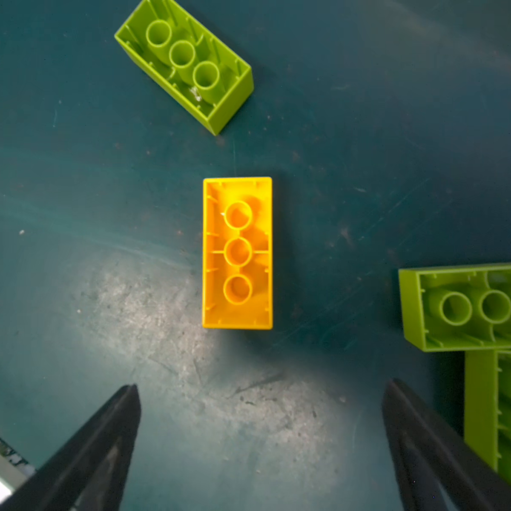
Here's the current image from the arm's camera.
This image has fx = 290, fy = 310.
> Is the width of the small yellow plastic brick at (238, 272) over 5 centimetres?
no
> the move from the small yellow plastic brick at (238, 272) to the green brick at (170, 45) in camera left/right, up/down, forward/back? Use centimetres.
left by 3.5; up by 10.6; forward by 0.8
